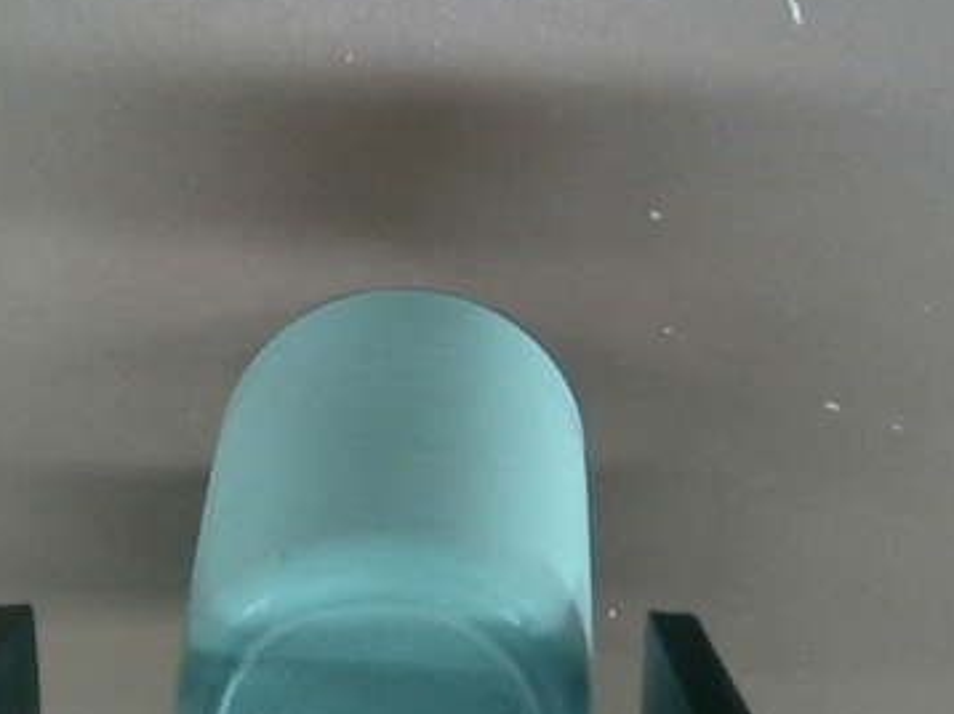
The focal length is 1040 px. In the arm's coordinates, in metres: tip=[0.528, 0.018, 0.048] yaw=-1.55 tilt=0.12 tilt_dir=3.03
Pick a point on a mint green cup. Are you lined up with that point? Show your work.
Mint green cup: pixel (387, 664)
Spot straight below the gripper: (351, 637)
Error right in the picture ~ 0.007 m
Error up in the picture ~ 0.021 m (measured in the arm's xy plane; from this camera angle, the point appears below the landing spot)
Picture right, in the arm's axes = (cos(yaw), sin(yaw)) = (cos(-1.55), sin(-1.55)) = (0.021, -1.000)
Picture up, in the arm's axes = (-sin(yaw), cos(yaw)) = (1.000, 0.021)
Move = error right * picture right + error up * picture up = 0.007 * (0.021, -1.000) + 0.021 * (1.000, 0.021) = (0.021, -0.007) m
Goal = tip + move = (0.528, 0.018) + (0.021, -0.007) = (0.549, 0.011) m
Distance to move = sqrt(0.021**2 + (-0.007)**2) = 0.022 m
Lined up (within 0.02 m)? 0.022 >= 0.02, so no
